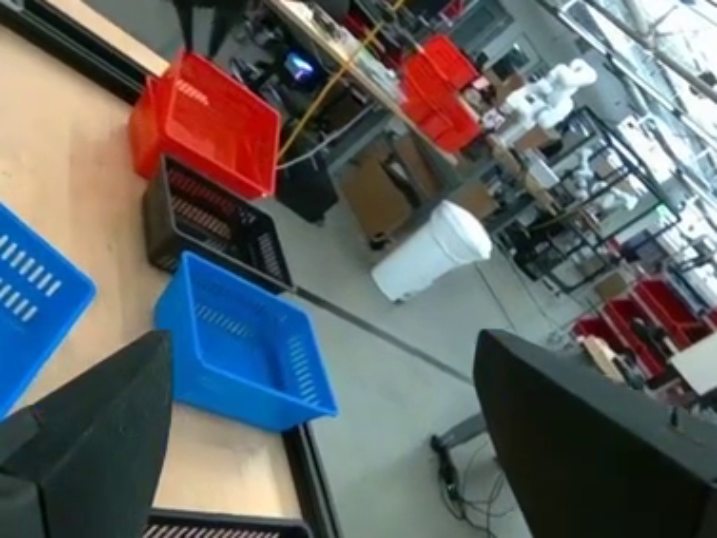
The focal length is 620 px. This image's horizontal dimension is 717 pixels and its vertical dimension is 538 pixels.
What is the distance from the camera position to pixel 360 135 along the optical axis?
10.895 feet

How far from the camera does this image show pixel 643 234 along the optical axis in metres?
4.814

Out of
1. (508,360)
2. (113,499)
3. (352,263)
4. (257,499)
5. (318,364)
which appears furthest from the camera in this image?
(352,263)

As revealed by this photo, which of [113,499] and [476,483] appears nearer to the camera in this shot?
[113,499]

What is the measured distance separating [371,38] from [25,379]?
3375mm

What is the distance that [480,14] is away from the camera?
16.795ft

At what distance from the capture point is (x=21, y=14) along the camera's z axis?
0.560 metres

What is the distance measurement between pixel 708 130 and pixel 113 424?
5.228m

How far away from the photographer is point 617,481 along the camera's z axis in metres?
0.076

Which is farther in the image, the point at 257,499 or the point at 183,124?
the point at 183,124

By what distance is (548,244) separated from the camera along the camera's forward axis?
16.895ft

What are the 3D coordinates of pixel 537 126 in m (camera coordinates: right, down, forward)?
(0.969, -0.794, 3.560)

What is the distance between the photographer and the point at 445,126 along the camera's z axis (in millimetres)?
3099

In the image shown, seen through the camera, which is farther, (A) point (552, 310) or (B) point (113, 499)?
(A) point (552, 310)

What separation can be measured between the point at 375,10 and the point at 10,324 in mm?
3590

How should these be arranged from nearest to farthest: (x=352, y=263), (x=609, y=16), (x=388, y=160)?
(x=352, y=263) → (x=388, y=160) → (x=609, y=16)

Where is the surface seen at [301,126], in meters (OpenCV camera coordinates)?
(-0.336, -0.815, 3.487)

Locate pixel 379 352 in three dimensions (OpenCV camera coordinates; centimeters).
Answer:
(8.3, 38.9, 293.6)

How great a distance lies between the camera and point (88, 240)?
0.475 m

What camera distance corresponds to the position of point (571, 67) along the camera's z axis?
11.231 ft

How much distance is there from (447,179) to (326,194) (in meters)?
0.818

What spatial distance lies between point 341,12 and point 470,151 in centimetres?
104.3

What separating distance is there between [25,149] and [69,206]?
0.202ft
